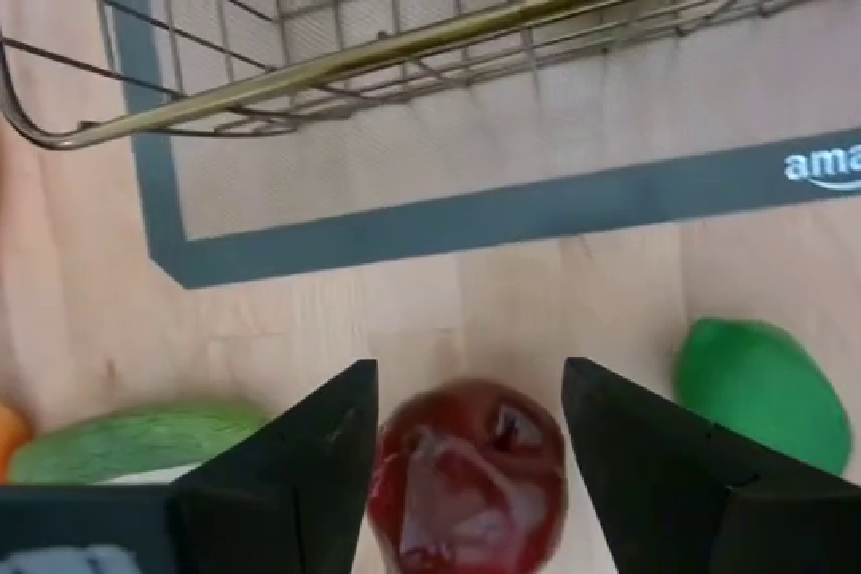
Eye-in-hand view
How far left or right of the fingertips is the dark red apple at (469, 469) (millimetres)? 6 mm right
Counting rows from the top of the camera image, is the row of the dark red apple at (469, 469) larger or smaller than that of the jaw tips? larger
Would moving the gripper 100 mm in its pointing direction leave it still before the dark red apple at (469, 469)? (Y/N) N
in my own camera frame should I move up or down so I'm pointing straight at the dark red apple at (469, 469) down
